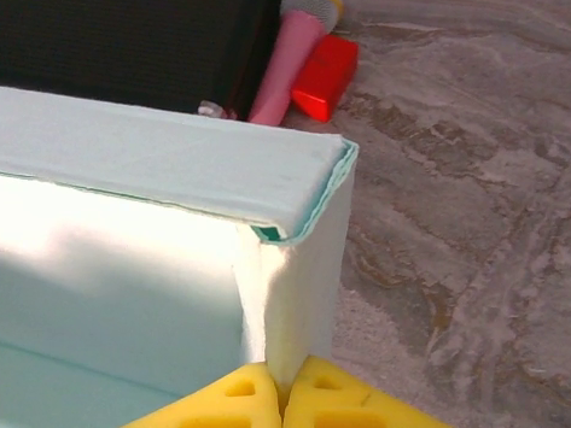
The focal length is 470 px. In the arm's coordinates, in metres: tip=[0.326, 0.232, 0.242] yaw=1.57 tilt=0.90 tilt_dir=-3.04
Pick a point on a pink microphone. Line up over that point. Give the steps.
Pink microphone: pixel (296, 47)
Where the gripper would land: (329, 421)
Gap right in the image ≈ -0.006 m
Gap up in the image ≈ 0.268 m
Image right, in the arm's axes = (cos(yaw), sin(yaw)) = (cos(1.57), sin(1.57)) = (0.001, 1.000)
Image up, in the arm's axes = (-sin(yaw), cos(yaw)) = (-1.000, 0.001)
Move = gap right × image right + gap up × image up = -0.006 × (0.001, 1.000) + 0.268 × (-1.000, 0.001) = (-0.268, -0.006) m
New position = tip + move = (0.326, 0.232) + (-0.268, -0.006) = (0.058, 0.226) m
Length of the move = √((-0.268)² + (-0.006)²) = 0.268 m
Already lined up (within 0.02 m)? 0.268 ≥ 0.02, so no
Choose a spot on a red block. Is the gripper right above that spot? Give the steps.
Red block: pixel (325, 75)
Where the gripper would land: (329, 421)
Gap right in the image ≈ 0.014 m
Gap up in the image ≈ 0.241 m
Image right, in the arm's axes = (cos(yaw), sin(yaw)) = (cos(1.57), sin(1.57)) = (0.001, 1.000)
Image up, in the arm's axes = (-sin(yaw), cos(yaw)) = (-1.000, 0.001)
Move = gap right × image right + gap up × image up = 0.014 × (0.001, 1.000) + 0.241 × (-1.000, 0.001) = (-0.241, 0.014) m
New position = tip + move = (0.326, 0.232) + (-0.241, 0.014) = (0.085, 0.246) m
Length of the move = √((-0.241)² + 0.014²) = 0.241 m
Lined up (within 0.02 m)? 0.241 ≥ 0.02, so no
